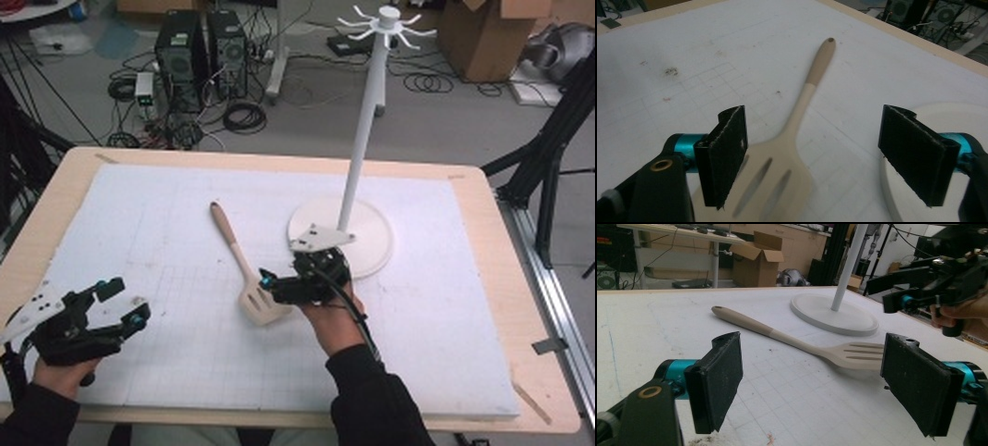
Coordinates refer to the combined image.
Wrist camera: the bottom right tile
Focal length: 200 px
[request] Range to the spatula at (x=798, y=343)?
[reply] 311mm
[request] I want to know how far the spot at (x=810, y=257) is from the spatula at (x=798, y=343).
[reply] 3305mm
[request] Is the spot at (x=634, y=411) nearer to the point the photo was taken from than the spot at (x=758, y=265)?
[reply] yes
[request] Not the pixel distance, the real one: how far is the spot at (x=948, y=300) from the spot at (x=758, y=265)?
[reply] 2148mm
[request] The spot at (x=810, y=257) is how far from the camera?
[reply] 3330mm
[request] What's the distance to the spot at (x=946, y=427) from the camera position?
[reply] 67mm
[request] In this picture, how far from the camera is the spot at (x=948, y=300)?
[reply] 229mm
